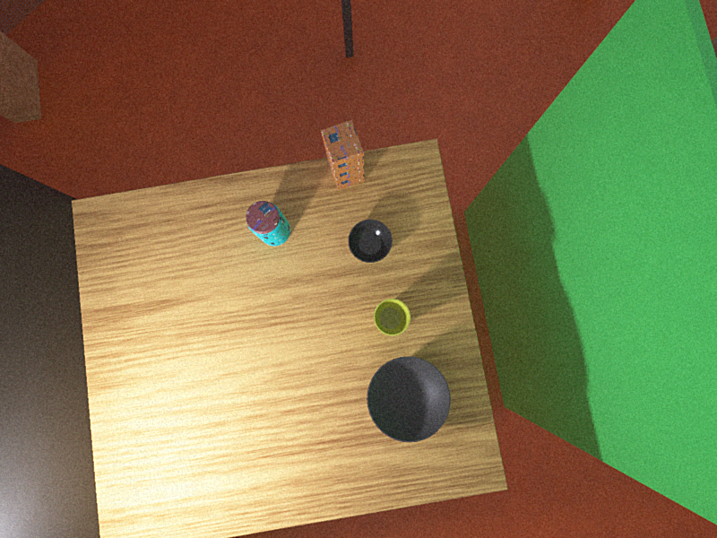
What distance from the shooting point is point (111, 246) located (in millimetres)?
1143

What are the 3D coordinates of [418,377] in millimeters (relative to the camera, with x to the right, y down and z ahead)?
(141, 258, 1079)

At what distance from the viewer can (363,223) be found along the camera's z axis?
1.110 metres

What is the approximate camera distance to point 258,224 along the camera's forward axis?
0.993 m

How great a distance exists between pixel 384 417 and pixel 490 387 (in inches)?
42.77

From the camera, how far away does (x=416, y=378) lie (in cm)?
107.9

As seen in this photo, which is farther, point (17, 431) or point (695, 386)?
point (17, 431)

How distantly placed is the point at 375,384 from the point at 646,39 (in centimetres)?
83.1

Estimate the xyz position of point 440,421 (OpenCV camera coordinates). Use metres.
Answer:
(0.183, 0.341, 1.019)

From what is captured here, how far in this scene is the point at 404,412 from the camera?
1.070 meters

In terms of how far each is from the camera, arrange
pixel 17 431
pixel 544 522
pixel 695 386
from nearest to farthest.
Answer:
pixel 695 386, pixel 17 431, pixel 544 522

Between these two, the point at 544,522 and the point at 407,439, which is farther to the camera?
the point at 544,522

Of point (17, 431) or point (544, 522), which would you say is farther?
point (544, 522)

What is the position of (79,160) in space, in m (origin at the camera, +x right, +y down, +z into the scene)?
(-1.327, -0.517, 2.167)

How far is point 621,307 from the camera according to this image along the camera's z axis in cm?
94.9

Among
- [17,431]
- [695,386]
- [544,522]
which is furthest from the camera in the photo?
[544,522]

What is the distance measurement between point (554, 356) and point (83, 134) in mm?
2257

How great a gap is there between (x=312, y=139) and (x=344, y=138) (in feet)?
4.106

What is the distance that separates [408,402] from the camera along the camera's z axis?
1.074 m

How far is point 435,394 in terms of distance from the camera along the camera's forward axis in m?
1.060

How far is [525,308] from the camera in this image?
1.513 m

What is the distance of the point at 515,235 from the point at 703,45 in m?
0.868

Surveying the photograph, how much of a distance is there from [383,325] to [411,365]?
0.376ft
